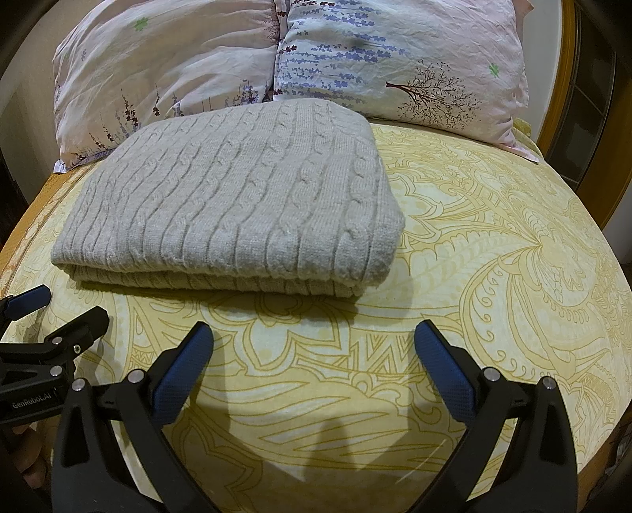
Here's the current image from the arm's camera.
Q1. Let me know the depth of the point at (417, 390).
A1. From the lens, the point at (417, 390) is about 0.091m away.

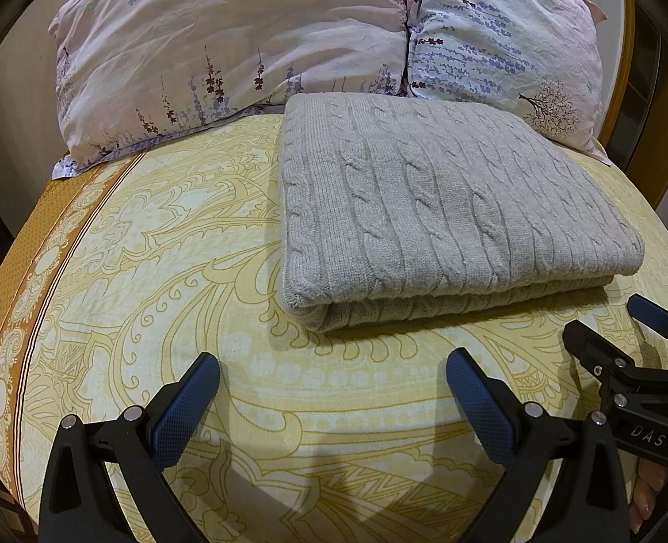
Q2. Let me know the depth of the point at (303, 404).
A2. From the lens, the point at (303, 404) is about 0.098m away.

